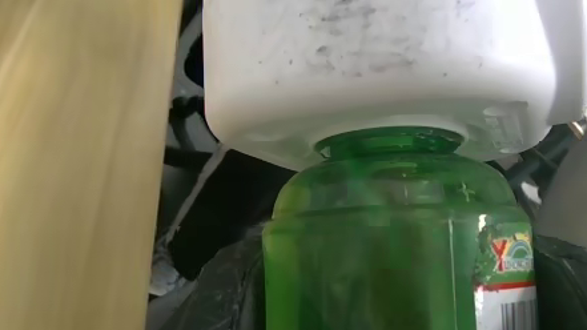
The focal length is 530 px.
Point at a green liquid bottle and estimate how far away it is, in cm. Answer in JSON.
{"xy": [393, 286], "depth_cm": 6.9}
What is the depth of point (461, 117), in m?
0.075
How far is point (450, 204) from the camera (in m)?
0.071
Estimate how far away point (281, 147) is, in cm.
7.8
